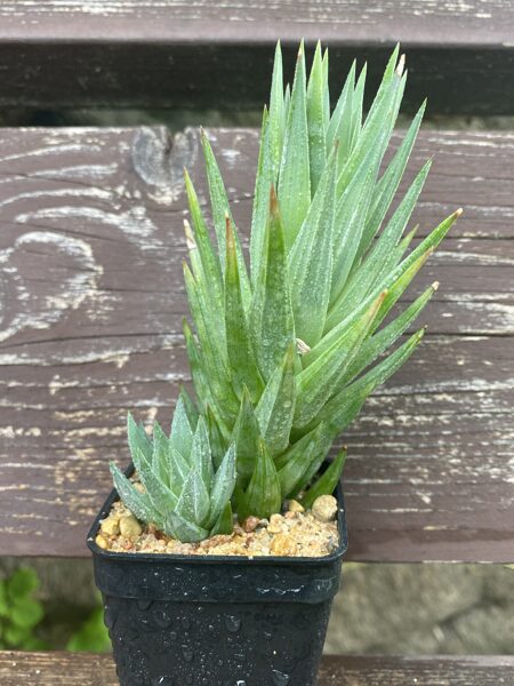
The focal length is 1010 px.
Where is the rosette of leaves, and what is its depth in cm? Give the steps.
Location: (304, 281)
Opposite edges: (256, 511), (352, 69)
Size in pixels = √((352 - 256)² + (511 - 69)²) = 452 px
Actual size ≈ 13.3 cm
Depth = focal length · actual size / size in pixels = 1010 · 13.3 / 452 = 29.7 cm
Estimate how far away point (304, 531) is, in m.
0.30
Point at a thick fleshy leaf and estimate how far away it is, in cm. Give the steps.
Location: (296, 160)
Opposite edges: (289, 247), (300, 46)
Size in pixels = √((300 - 289)² + (247 - 46)²) = 201 px
Actual size ≈ 5.9 cm
Depth = focal length · actual size / size in pixels = 1010 · 5.9 / 201 = 29.6 cm
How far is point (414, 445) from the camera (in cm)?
38.7
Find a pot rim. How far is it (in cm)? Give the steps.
Location: (216, 557)
Opposite edges: (86, 541), (346, 545)
Size in pixels = √((346 - 86)² + (545 - 541)²) = 260 px
Actual size ≈ 7.3 cm
Depth = focal length · actual size / size in pixels = 1010 · 7.3 / 260 = 28.4 cm
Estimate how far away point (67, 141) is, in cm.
39.3
